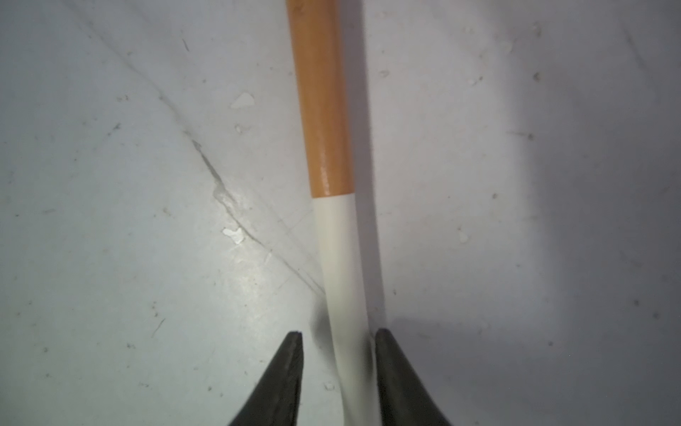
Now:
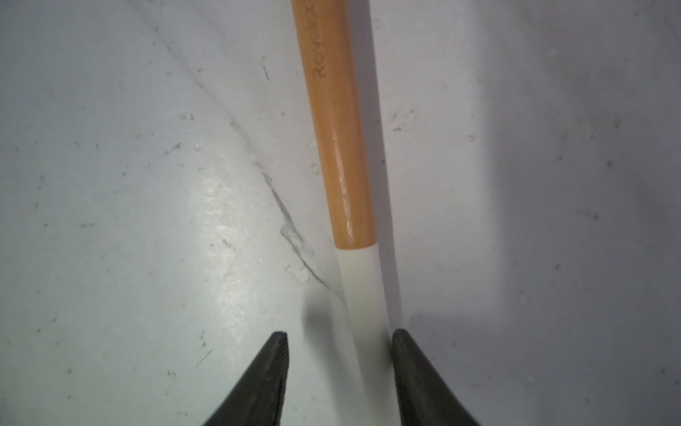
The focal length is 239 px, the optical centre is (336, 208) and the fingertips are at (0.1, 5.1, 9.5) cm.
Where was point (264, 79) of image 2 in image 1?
[185, 51]
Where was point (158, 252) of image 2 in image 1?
[108, 228]
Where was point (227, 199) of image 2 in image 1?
[163, 170]
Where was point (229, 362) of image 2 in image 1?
[181, 330]
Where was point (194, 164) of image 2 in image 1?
[132, 141]
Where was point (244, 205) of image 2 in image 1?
[178, 174]
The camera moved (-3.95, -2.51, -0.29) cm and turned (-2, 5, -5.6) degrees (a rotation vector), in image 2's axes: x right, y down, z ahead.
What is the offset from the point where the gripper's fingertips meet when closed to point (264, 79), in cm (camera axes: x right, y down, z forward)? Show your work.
Match in image 1: (185, 51)
Lens distortion: small
Without the rotation = (185, 51) rotated by (2, -5, 5.6) degrees = (168, 12)
Shift in x = 168 - 264 = -96 px
Pixels from centre = 168 - 336 = -168 px
Depth = (focal length × move right - pixels from centre × move ahead) / shift = (239 × (-3.95) - (-168) × (-0.29)) / (-96) = (-944.05 - 48.72) / (-96) = -992.77 / (-96) = 10.3 cm
Right of the camera ≈ -3.1 cm
Down from the camera ≈ -5.2 cm
From the fingertips = (right, down, depth) - fingertips = (-3.1, -5.2, 10.3) - (0.1, 5.1, 9.5) = (-3.2, -10.3, 0.8) cm
Would closing now pinch that exact spot? no
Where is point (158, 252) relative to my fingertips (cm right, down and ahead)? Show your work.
Match in image 1: (108, 228)
Lens distortion: small
Without the rotation = (108, 228) rotated by (2, -5, 5.6) degrees = (64, 196)
Shift in x = 64 - 158 = -94 px
Pixels from centre = 64 - 336 = -272 px
Depth = (focal length × move right - pixels from centre × move ahead) / shift = (239 × (-3.95) - (-272) × (-0.29)) / (-94) = (-944.05 - 78.88) / (-94) = -1022.93 / (-94) = 10.9 cm
Right of the camera = (x - centre x) × depth / focal length = (158 - 336) × 10.9 / 239 = -8.1 cm
Down from the camera = (y - centre y) × depth / focal length = (252 - 208) × 10.9 / 239 = 2.0 cm
From the fingertips = (right, down, depth) - fingertips = (-8.1, 2.0, 10.9) - (0.1, 5.1, 9.5) = (-8.2, -3.1, 1.4) cm
Would closing now pinch that exact spot? no
